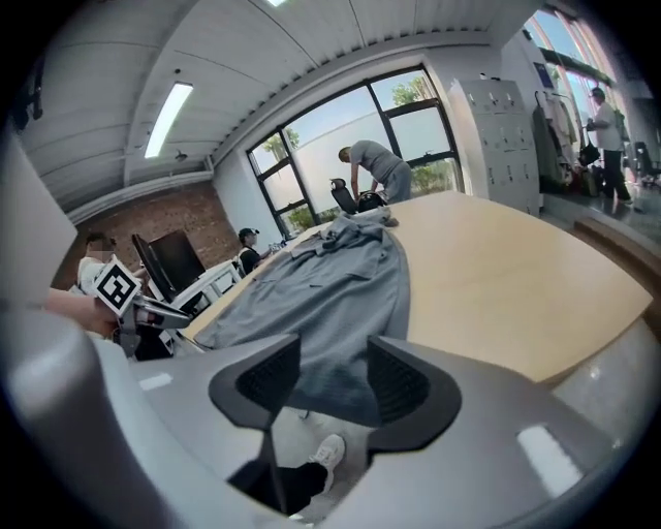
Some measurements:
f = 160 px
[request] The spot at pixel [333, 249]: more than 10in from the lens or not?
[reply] yes
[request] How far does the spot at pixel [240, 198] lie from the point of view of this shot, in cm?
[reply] 285.9
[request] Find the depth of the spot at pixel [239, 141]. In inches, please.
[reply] 86.4
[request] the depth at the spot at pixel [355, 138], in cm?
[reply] 206.8
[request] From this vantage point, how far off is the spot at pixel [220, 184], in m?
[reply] 2.811
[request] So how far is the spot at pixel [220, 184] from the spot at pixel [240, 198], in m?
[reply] 0.693
